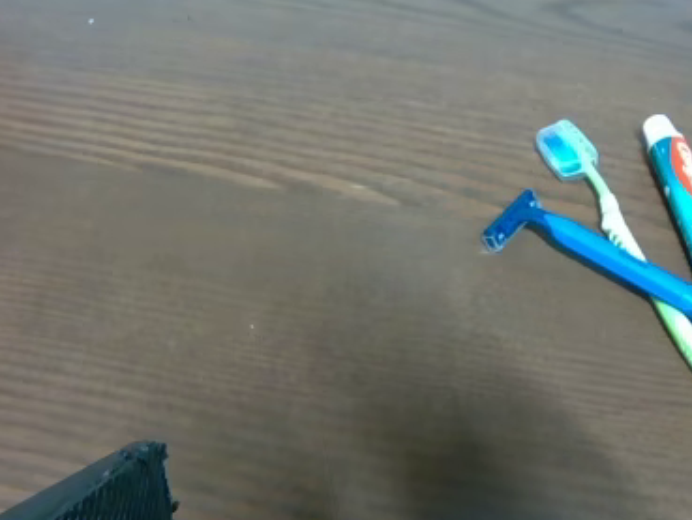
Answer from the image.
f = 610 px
Looking through the camera, the surface at (252,2) is about 465 millimeters away.
Of the surface at (490,6) and the surface at (10,201), the one nearer the lens is the surface at (10,201).
The range from the camera to the surface at (59,288) is 289 millimeters.
The z-distance from the camera to the surface at (145,423) is 243 millimeters.
The surface at (111,492) lies at roughly 88 millimeters from the camera.
The surface at (460,62) has a depth from the camera of 409 millimeters.
